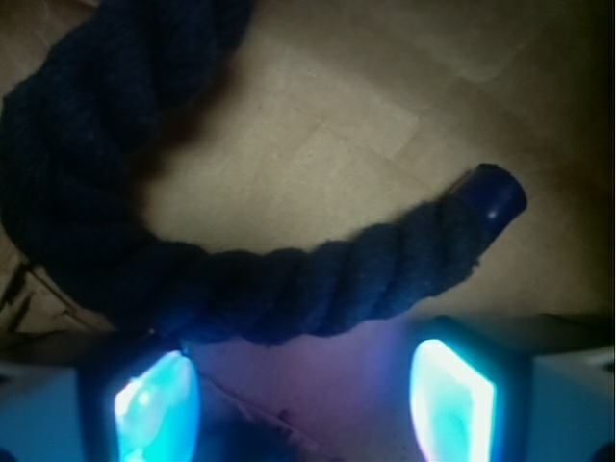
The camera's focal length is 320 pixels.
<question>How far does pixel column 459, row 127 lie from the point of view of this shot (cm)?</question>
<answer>~6.6 cm</answer>
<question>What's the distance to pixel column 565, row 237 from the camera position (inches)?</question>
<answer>~2.8 in</answer>
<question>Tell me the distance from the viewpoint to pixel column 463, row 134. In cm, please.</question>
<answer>~6.7 cm</answer>
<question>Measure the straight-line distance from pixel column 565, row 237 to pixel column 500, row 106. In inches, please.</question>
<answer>~1.4 in</answer>
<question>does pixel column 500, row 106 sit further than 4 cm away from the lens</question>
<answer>yes</answer>
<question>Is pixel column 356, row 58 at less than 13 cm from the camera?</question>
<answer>yes</answer>
